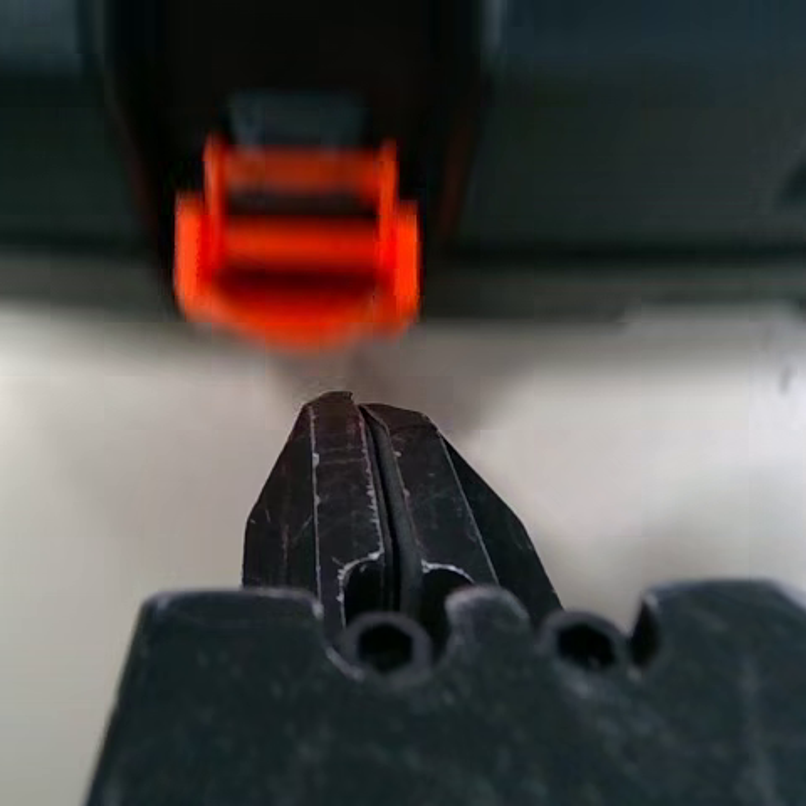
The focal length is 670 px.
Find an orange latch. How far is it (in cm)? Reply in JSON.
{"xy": [276, 277], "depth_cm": 7.8}
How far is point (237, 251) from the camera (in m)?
0.078
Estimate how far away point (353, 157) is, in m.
0.076
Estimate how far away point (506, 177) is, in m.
0.077
